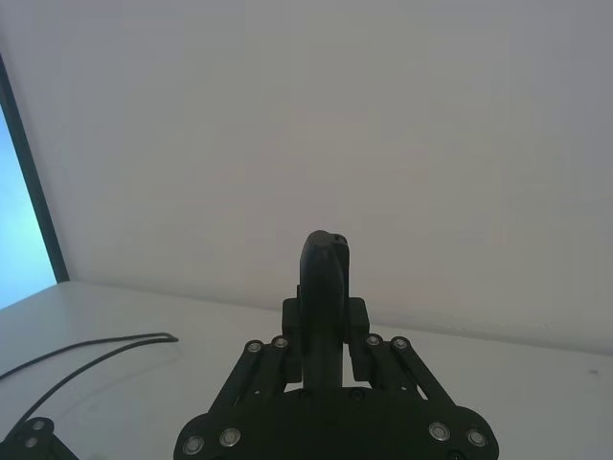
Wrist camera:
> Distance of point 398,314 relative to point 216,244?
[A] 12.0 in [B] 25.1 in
[A]
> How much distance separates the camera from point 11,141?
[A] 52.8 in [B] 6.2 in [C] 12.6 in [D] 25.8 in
[D]
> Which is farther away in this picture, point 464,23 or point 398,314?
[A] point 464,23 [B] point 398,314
[B]
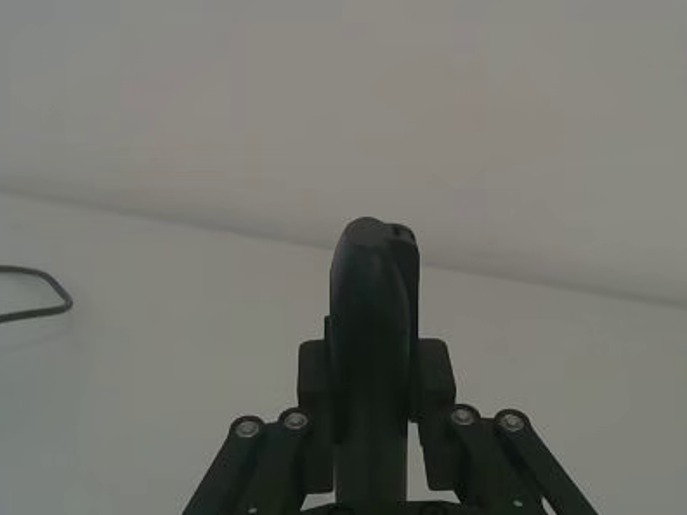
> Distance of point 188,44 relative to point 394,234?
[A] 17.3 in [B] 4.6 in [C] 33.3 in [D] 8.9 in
[A]
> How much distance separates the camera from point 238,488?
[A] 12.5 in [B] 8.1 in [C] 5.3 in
[C]
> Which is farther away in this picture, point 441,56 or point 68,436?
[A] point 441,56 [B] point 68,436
[A]
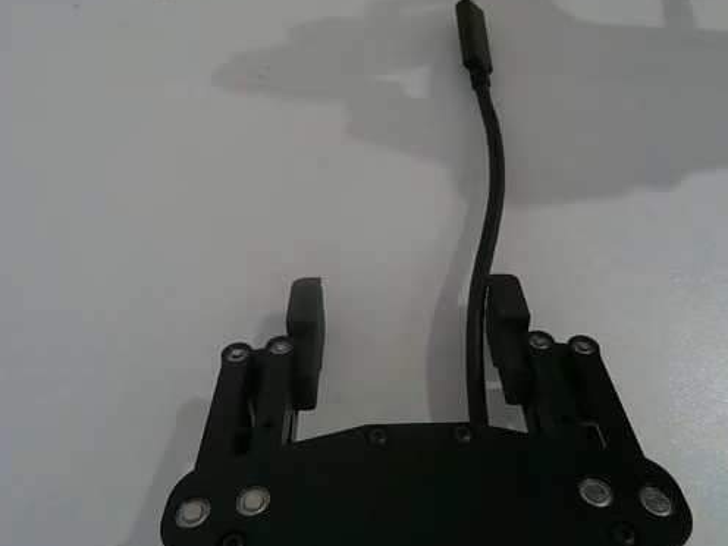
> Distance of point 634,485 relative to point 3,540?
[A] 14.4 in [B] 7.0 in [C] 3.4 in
[B]
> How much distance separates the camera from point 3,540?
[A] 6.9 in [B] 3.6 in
[A]
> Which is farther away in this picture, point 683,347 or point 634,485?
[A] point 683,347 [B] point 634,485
[A]
